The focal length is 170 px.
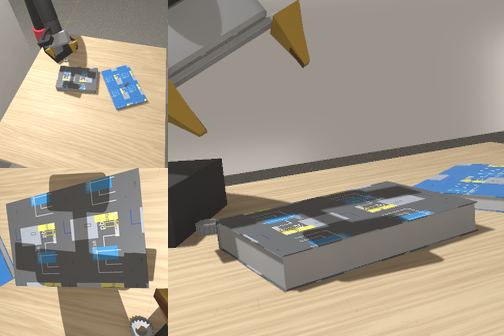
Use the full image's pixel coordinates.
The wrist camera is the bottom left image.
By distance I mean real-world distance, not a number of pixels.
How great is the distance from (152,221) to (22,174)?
0.22 m

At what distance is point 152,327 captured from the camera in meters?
0.23

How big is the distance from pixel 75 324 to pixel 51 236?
14.4 centimetres

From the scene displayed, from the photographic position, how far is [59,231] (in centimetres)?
23.4

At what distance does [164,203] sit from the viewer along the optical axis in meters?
0.22

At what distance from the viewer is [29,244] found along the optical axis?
25.2cm

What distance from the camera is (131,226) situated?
20.3 cm

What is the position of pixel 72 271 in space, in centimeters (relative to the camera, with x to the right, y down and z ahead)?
(-1.7, 2.7, 23.3)

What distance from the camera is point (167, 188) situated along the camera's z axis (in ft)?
0.70

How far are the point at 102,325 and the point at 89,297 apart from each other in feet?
0.14

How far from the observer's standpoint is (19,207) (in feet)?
0.83

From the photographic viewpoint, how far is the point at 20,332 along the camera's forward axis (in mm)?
310

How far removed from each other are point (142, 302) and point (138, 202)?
127 millimetres

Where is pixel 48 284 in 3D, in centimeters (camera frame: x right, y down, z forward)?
(-5.2, 4.8, 24.7)
